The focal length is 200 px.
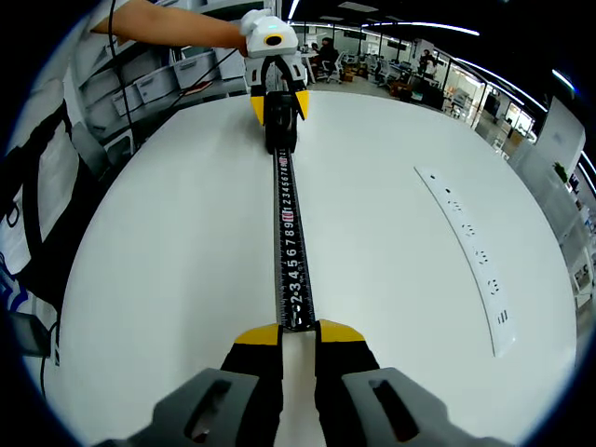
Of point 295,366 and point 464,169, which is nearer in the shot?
point 295,366

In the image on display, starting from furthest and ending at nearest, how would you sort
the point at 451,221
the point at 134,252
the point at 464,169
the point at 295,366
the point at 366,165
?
1. the point at 464,169
2. the point at 366,165
3. the point at 451,221
4. the point at 134,252
5. the point at 295,366

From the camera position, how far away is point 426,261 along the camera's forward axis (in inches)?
6.67

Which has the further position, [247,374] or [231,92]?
[231,92]

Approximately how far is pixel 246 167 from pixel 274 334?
224 mm

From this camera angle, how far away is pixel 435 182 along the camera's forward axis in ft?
0.809

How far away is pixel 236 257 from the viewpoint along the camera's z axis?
0.172 meters

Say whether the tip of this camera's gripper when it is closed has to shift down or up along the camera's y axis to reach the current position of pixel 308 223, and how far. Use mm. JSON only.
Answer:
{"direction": "up", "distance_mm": 69}

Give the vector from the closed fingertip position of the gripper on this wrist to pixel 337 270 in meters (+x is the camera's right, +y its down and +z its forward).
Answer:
(0.028, -0.027, 0.040)

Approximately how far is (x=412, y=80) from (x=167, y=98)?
4857 mm

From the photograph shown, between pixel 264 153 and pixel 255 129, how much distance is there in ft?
0.309

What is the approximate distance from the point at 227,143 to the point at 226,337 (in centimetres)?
29.3

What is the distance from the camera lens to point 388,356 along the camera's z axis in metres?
0.120

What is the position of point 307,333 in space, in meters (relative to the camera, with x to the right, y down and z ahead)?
(0.005, 0.078, 0.134)

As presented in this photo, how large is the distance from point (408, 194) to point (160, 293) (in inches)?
11.99

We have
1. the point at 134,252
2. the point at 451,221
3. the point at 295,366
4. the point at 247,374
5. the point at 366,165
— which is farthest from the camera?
the point at 366,165

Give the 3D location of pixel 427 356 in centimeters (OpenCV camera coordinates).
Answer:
(10.8, 10.7, 11.5)

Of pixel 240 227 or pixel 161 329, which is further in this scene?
pixel 240 227

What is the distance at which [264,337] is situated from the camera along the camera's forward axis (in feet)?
0.277

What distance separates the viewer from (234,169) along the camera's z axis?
0.821ft

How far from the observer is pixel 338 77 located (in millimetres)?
3481

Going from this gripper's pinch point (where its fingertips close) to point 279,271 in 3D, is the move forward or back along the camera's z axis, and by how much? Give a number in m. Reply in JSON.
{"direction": "forward", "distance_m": 0.023}

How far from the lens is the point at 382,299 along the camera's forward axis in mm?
149

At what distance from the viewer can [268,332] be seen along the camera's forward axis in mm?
89

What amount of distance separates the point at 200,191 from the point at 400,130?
0.409 m

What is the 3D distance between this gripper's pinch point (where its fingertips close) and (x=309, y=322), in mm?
3

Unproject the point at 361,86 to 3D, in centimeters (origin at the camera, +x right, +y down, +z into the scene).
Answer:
(143.2, -338.2, 353.8)
